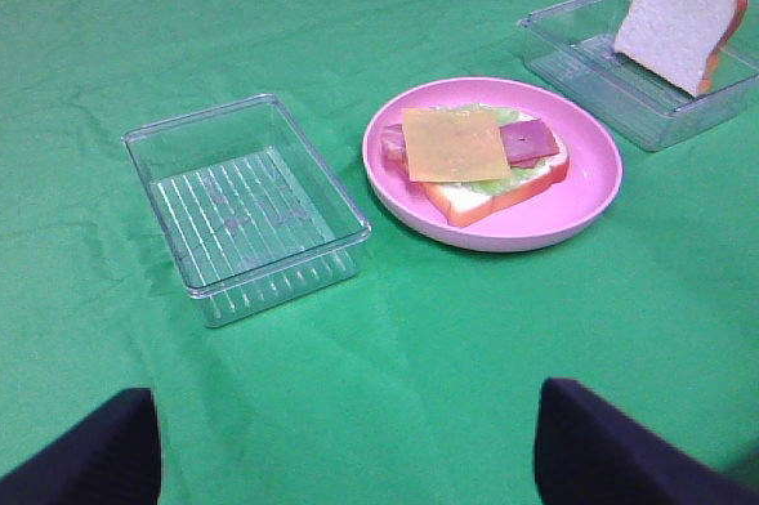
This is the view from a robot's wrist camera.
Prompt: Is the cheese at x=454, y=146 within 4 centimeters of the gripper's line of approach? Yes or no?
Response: No.

